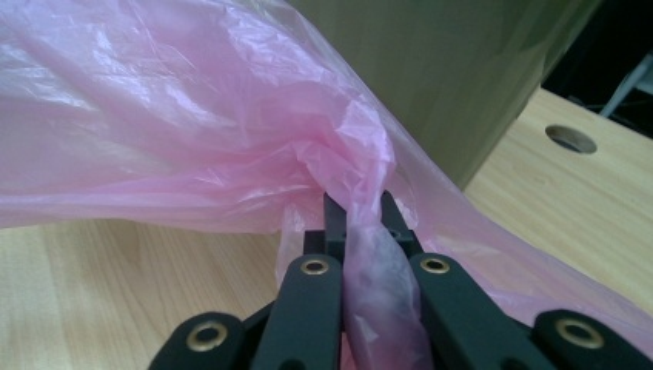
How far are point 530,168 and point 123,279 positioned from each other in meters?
0.32

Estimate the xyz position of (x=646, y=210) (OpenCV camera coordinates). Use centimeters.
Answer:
(26.4, 2.1, 27.4)

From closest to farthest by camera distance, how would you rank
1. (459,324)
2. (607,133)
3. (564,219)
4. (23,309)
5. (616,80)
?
(459,324)
(23,309)
(564,219)
(607,133)
(616,80)

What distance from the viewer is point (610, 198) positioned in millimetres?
280

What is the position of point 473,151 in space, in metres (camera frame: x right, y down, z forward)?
(0.089, -0.020, 0.200)

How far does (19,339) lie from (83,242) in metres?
0.06

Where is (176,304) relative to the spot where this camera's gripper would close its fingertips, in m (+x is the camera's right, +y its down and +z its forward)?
(-0.088, 0.057, 0.064)

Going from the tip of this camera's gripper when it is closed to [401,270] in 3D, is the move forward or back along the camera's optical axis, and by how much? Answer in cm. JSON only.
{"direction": "back", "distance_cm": 4.2}

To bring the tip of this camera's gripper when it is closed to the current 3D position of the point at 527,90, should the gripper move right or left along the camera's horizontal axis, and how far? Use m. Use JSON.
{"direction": "right", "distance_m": 0.097}

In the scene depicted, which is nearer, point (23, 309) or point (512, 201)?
point (23, 309)

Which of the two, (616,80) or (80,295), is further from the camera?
(616,80)

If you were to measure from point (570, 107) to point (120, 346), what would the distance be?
48.1cm

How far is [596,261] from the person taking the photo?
23.0 centimetres

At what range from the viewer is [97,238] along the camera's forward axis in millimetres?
200

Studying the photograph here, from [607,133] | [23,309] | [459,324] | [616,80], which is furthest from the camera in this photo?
[616,80]

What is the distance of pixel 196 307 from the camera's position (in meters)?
0.18

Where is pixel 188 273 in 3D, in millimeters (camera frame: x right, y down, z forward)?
(-78, 51, 190)

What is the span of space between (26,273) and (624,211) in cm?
41.4

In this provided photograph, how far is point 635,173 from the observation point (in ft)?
1.01

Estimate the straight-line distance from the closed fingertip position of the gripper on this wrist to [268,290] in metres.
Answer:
0.10

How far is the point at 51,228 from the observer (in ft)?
0.66

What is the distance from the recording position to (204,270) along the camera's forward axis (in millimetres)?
192

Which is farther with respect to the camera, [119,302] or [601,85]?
[601,85]

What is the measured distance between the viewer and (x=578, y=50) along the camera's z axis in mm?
1374

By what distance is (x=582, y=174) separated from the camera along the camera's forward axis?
11.80 inches

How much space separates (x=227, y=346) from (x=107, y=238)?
0.622ft

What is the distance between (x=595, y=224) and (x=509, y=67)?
7.05 inches
